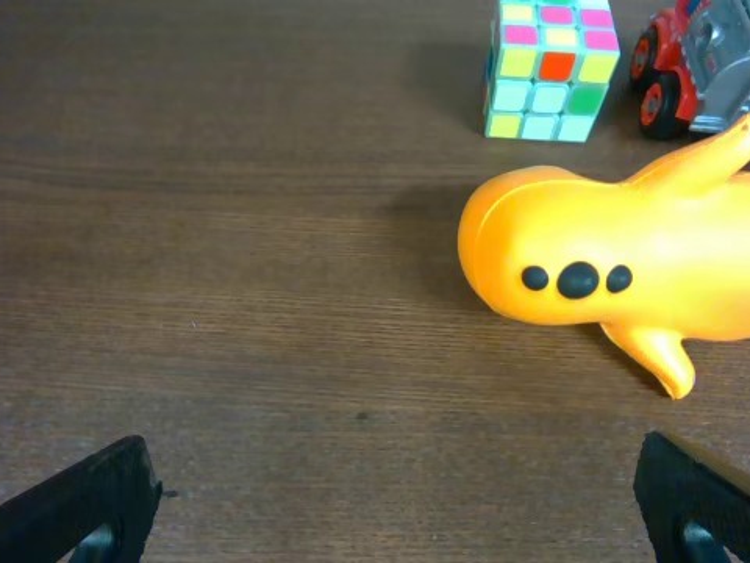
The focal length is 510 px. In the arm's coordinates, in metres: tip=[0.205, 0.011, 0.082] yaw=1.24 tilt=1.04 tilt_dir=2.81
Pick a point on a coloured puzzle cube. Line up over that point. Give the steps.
Coloured puzzle cube: at (553, 41)
Spot straight below the gripper: (394, 532)
Gap right in the picture ~ 0.071 m
Gap up in the picture ~ 0.202 m
Picture right, in the arm's axes = (cos(yaw), sin(yaw)) = (cos(1.24), sin(1.24)) = (0.325, 0.946)
Picture up, in the arm's axes = (-sin(yaw), cos(yaw)) = (-0.946, 0.325)
Move = gap right * picture right + gap up * picture up = 0.071 * (0.325, 0.946) + 0.202 * (-0.946, 0.325) = (-0.168, 0.133) m
Target = tip + move = (0.205, 0.011) + (-0.168, 0.133) = (0.037, 0.144) m
Distance to move = sqrt((-0.168)**2 + 0.133**2) = 0.214 m
Already lined up (within 0.02 m)? 0.214 >= 0.02, so no
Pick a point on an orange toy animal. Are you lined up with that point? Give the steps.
Orange toy animal: at (675, 255)
Spot straight below the gripper: (394, 532)
Gap right in the picture ~ 0.095 m
Gap up in the picture ~ 0.080 m
Picture right, in the arm's axes = (cos(yaw), sin(yaw)) = (cos(1.24), sin(1.24)) = (0.325, 0.946)
Picture up, in the arm's axes = (-sin(yaw), cos(yaw)) = (-0.946, 0.325)
Move = gap right * picture right + gap up * picture up = 0.095 * (0.325, 0.946) + 0.080 * (-0.946, 0.325) = (-0.045, 0.116) m
Target = tip + move = (0.205, 0.011) + (-0.045, 0.116) = (0.160, 0.127) m
Distance to move = sqrt((-0.045)**2 + 0.116**2) = 0.124 m
Lined up (within 0.02 m)? 0.124 >= 0.02, so no
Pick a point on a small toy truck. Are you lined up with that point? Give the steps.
Small toy truck: at (724, 63)
Spot straight below the gripper: (394, 532)
Gap right in the picture ~ 0.146 m
Gap up in the picture ~ 0.185 m
Picture right, in the arm's axes = (cos(yaw), sin(yaw)) = (cos(1.24), sin(1.24)) = (0.325, 0.946)
Picture up, in the arm's axes = (-sin(yaw), cos(yaw)) = (-0.946, 0.325)
Move = gap right * picture right + gap up * picture up = 0.146 * (0.325, 0.946) + 0.185 * (-0.946, 0.325) = (-0.128, 0.198) m
Target = tip + move = (0.205, 0.011) + (-0.128, 0.198) = (0.077, 0.209) m
Distance to move = sqrt((-0.128)**2 + 0.198**2) = 0.236 m
Lined up (within 0.02 m)? 0.236 >= 0.02, so no
